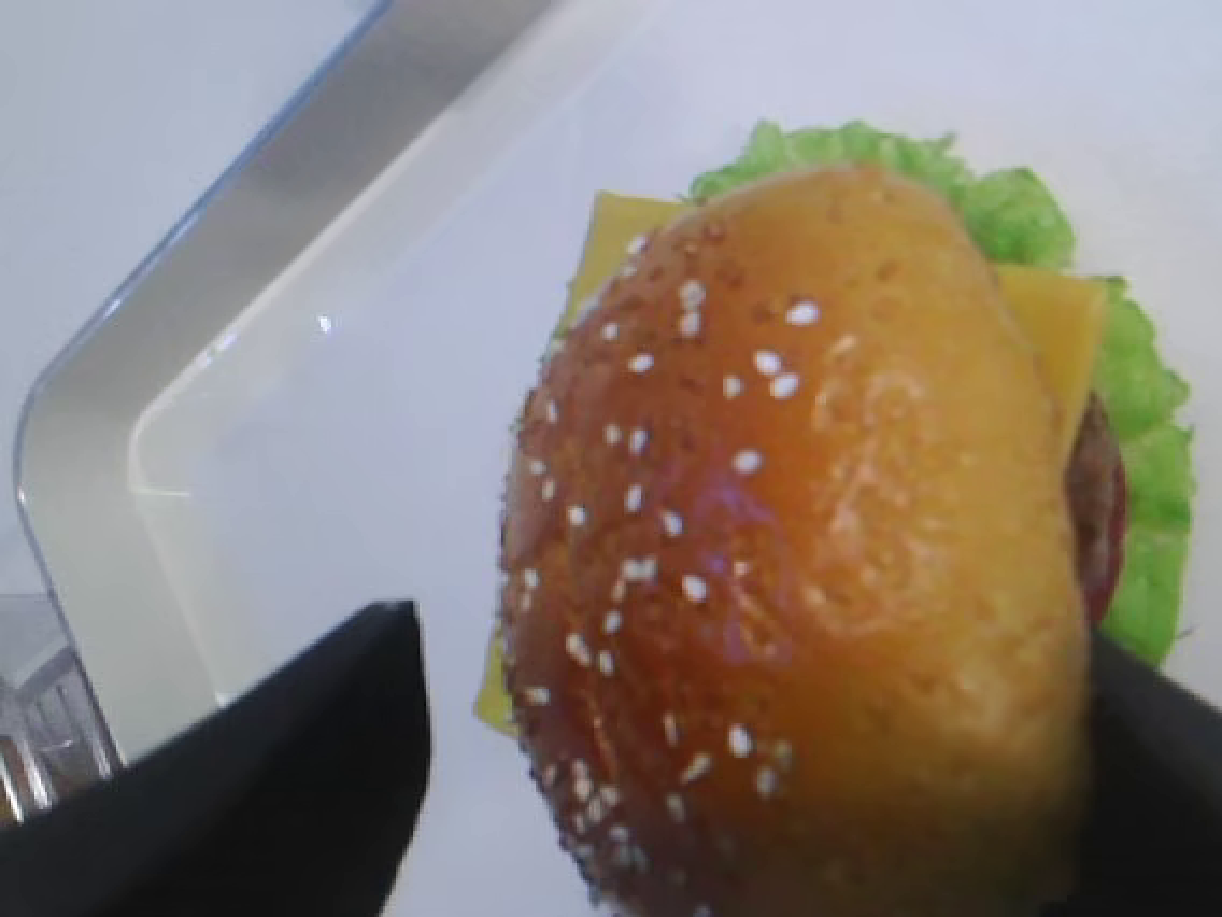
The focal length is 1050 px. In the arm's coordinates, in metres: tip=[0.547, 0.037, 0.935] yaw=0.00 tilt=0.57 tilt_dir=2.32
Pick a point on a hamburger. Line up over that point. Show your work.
Hamburger: at (807, 569)
Spot straight below the gripper: (700, 711)
Offset right in the image ≈ 0.022 m
Offset up in the image ≈ 0.018 m
Image right, in the arm's axes = (cos(yaw), sin(yaw)) = (cos(0.00), sin(0.00)) = (1.000, 0.000)
Image up, in the arm's axes = (-sin(yaw), cos(yaw)) = (0.000, 1.000)
Move = offset right × image right + offset up × image up = 0.022 × (1.000, 0.000) + 0.018 × (0.000, 1.000) = (0.022, 0.018) m
Goal = tip + move = (0.547, 0.037) + (0.022, 0.018) = (0.569, 0.055) m
Distance to move = √(0.022² + 0.018²) = 0.028 m
Lined up before moving (within 0.02 m)? 0.028 ≥ 0.02, so no
